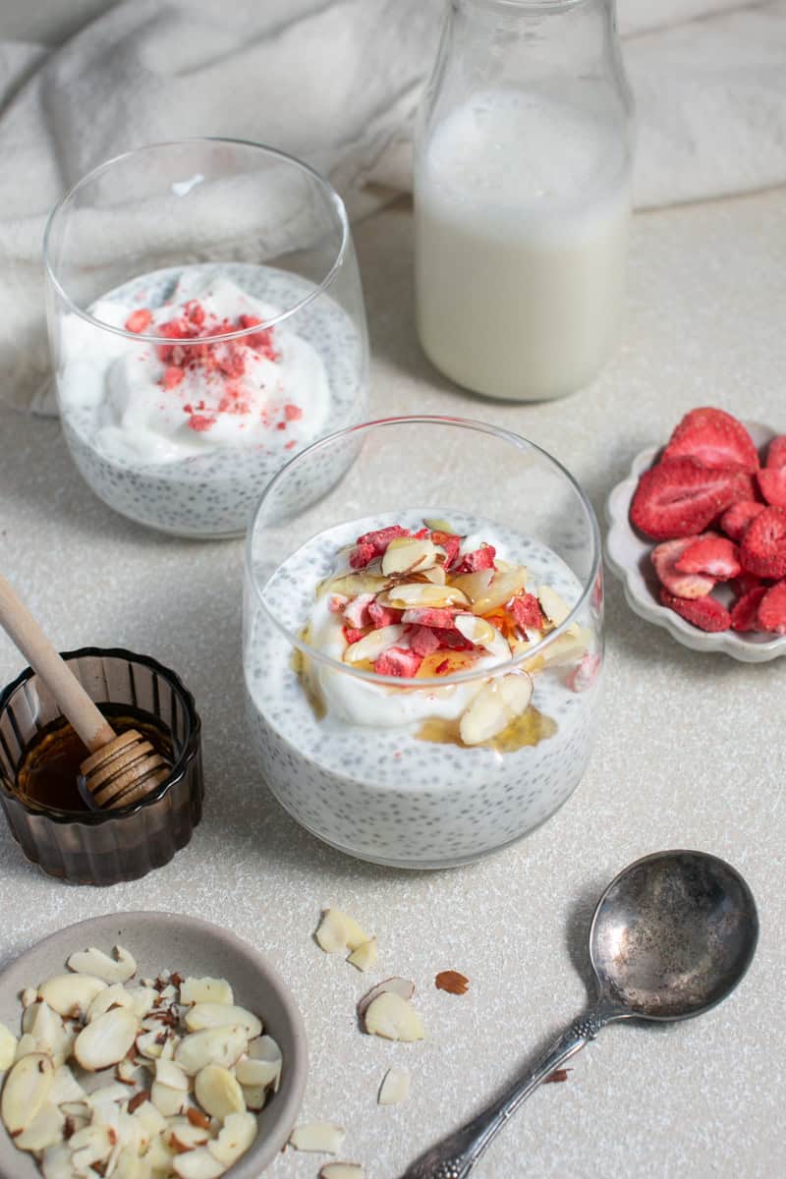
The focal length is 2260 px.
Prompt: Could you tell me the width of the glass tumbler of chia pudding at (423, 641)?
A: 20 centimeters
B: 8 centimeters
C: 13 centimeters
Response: B

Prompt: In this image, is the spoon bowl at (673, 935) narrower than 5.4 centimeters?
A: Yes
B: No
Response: A

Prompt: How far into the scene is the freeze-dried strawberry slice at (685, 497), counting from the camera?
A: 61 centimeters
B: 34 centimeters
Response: A

